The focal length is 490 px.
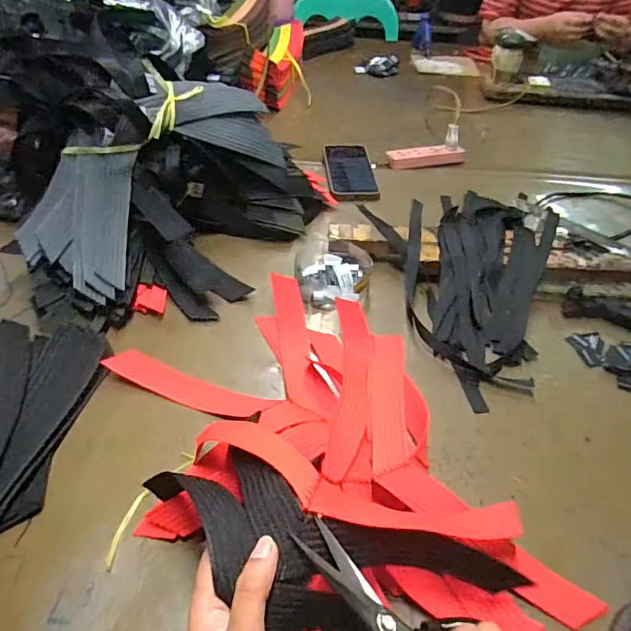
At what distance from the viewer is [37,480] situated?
432 millimetres

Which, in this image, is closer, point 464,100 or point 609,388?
point 609,388

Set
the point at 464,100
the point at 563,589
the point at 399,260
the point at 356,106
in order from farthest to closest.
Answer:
the point at 464,100, the point at 356,106, the point at 399,260, the point at 563,589

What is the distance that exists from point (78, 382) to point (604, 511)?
1.702 ft

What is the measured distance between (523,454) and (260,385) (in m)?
0.274

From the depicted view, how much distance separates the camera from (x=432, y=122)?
1.042 metres

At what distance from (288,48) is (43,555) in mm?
1141

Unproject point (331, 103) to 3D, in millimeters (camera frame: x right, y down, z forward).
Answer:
(37, -477, 1100)

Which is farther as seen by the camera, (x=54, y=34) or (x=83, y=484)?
(x=54, y=34)

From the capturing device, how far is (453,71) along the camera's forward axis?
1334 millimetres

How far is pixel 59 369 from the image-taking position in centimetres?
50.3

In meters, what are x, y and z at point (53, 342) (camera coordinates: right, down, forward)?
(-0.283, 0.029, 0.527)

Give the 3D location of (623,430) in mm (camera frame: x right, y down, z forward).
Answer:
(320, 120, 508)

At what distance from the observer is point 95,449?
464 millimetres

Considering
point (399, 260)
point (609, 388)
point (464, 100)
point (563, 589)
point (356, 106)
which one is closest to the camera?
point (563, 589)

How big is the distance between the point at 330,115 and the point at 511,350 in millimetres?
737

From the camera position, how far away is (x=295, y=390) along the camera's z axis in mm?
500

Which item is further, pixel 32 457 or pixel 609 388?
pixel 609 388

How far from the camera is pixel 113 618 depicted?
0.369 m

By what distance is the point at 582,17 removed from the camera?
4.111 feet

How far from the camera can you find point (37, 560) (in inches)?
15.52

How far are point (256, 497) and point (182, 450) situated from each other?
0.580 ft

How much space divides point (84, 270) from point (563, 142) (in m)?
1.170
